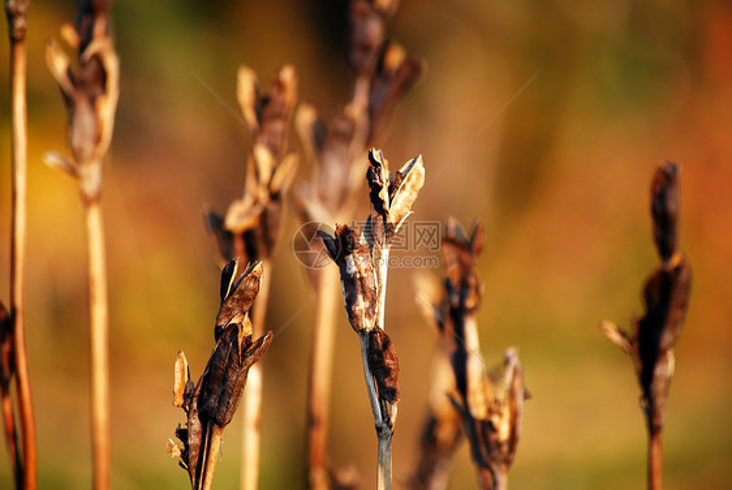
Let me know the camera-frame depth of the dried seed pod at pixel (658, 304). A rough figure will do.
414 millimetres
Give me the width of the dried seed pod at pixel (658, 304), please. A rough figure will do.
37 millimetres
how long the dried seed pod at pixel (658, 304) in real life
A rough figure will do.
118 millimetres
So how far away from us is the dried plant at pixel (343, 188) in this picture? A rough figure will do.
517 millimetres
